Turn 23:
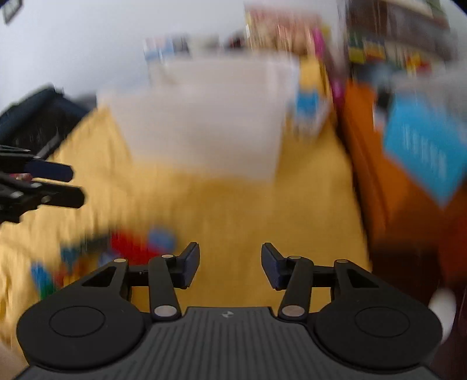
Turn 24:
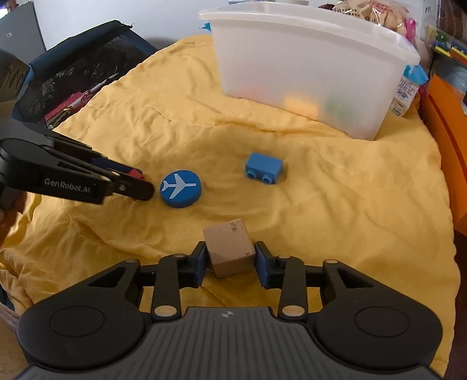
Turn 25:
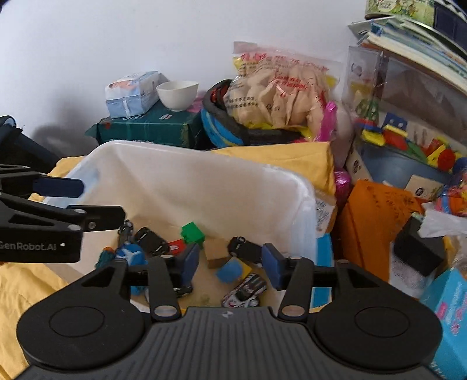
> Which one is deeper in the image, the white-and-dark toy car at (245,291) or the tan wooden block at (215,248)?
the tan wooden block
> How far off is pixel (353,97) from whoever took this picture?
39.0 centimetres
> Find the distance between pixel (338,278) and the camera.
7.4 centimetres
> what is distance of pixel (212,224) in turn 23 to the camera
25.1 centimetres
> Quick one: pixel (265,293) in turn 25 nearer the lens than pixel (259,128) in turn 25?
yes
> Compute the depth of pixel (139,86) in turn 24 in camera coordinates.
34.7 centimetres
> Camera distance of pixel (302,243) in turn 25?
16.6 centimetres
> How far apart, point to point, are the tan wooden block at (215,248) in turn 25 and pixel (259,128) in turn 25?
25.6 centimetres
